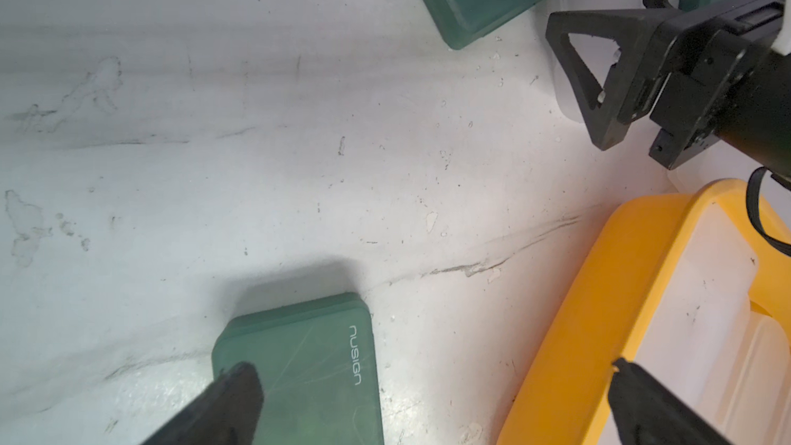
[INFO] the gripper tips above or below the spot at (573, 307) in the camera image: Below
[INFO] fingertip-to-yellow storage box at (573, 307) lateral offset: Right 8.4 centimeters
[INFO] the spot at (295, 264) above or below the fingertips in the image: Above
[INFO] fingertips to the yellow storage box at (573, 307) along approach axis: 10.7 centimeters
